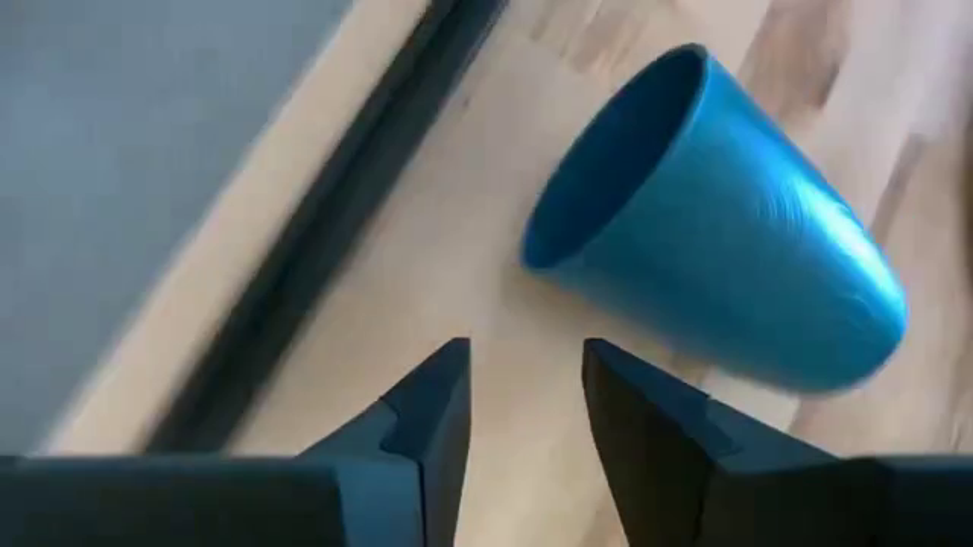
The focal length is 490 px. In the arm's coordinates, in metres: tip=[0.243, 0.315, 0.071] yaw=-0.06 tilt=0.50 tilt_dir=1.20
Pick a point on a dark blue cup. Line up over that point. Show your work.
Dark blue cup: at (694, 227)
Going straight down, the gripper lands at: (488, 355)
Offset right in the image ≈ 0.045 m
Offset up in the image ≈ 0.034 m
Image right, in the arm's axes = (cos(yaw), sin(yaw)) = (cos(-0.06), sin(-0.06)) = (0.998, -0.060)
Image up, in the arm's axes = (-sin(yaw), cos(yaw)) = (0.060, 0.998)
Move = offset right * image right + offset up * image up = 0.045 * (0.998, -0.060) + 0.034 * (0.060, 0.998) = (0.047, 0.031) m
New position = tip + move = (0.243, 0.315) + (0.047, 0.031) = (0.290, 0.346) m
Distance to move = sqrt(0.047^2 + 0.031^2) = 0.056 m
Lined up already (within 0.02 m)? 0.056 >= 0.02, so no
